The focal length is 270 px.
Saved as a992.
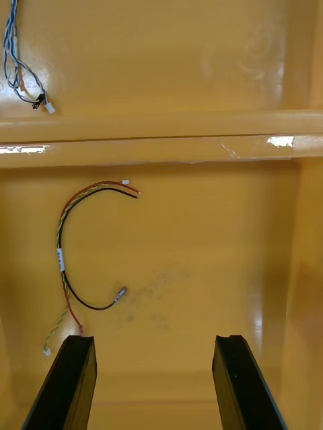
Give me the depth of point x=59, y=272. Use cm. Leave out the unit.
26.4

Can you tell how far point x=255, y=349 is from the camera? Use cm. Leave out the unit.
28.5

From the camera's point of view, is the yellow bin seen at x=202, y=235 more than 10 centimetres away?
yes

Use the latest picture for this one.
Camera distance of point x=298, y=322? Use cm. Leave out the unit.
25.7

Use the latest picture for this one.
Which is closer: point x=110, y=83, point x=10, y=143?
point x=10, y=143

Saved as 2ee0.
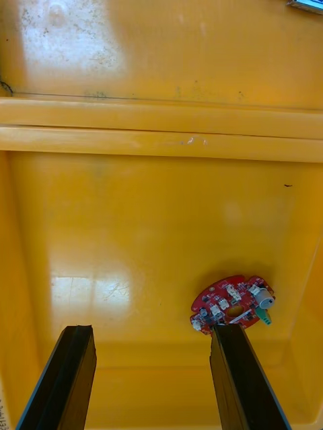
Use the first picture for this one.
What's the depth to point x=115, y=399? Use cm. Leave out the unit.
30.0

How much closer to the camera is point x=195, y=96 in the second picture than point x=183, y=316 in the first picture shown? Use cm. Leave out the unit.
5.7

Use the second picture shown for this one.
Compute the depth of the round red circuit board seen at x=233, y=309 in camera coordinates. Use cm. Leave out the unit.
29.2

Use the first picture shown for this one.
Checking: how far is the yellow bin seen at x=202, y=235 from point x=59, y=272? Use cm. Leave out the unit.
14.5

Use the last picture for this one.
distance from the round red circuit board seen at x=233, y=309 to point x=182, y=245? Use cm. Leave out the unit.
9.9

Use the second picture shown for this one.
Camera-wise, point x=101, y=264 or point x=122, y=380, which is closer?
point x=101, y=264

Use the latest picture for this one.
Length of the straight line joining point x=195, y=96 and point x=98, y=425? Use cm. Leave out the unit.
34.2

